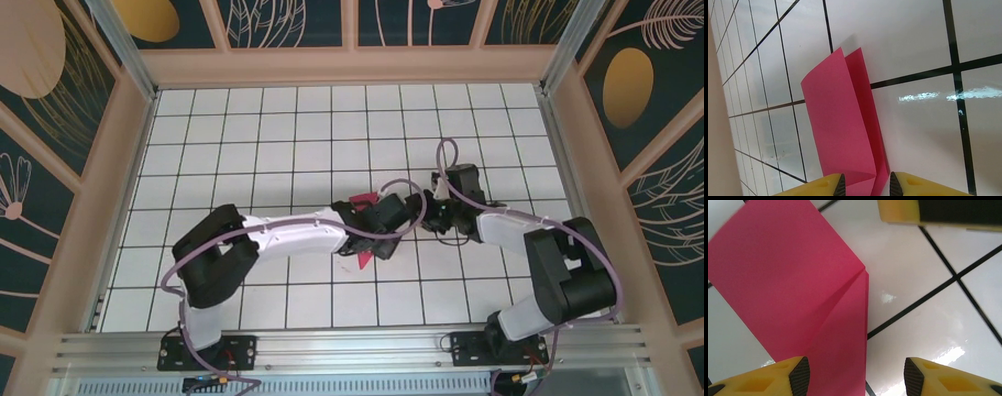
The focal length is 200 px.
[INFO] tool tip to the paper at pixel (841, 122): 76 millimeters.
